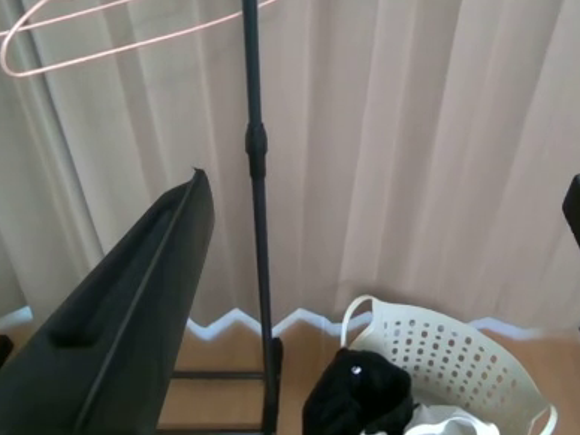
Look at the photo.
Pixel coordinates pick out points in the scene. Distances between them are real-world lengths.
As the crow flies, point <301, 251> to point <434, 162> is 45.5 cm.
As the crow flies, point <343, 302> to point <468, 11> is 87.6 cm.
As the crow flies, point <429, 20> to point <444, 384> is 89.4 cm.
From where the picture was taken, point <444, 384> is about 123.9 cm away.
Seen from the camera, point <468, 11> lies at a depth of 86.4 cm.
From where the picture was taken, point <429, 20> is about 89.4 cm away.
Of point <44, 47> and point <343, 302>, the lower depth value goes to point <44, 47>.
